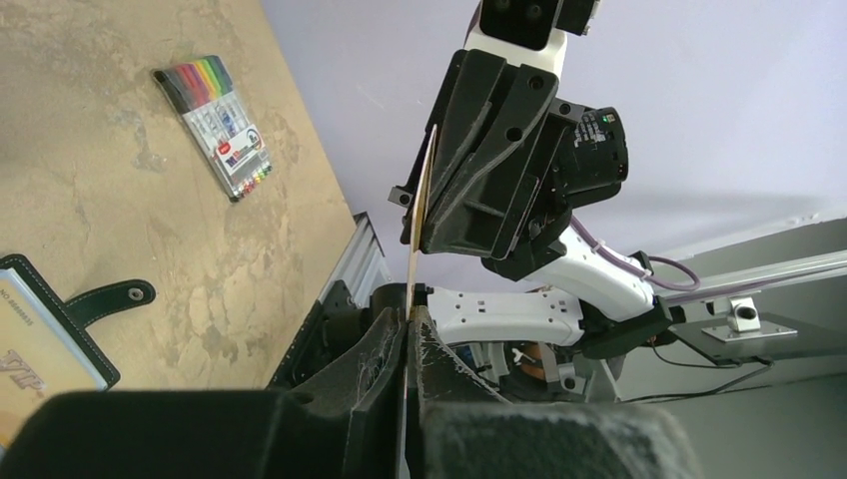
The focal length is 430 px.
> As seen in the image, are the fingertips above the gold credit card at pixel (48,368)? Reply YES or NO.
YES.
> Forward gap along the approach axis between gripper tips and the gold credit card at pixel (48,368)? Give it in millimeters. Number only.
34
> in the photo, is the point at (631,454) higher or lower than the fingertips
Lower.
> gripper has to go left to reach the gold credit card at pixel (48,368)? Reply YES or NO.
YES.
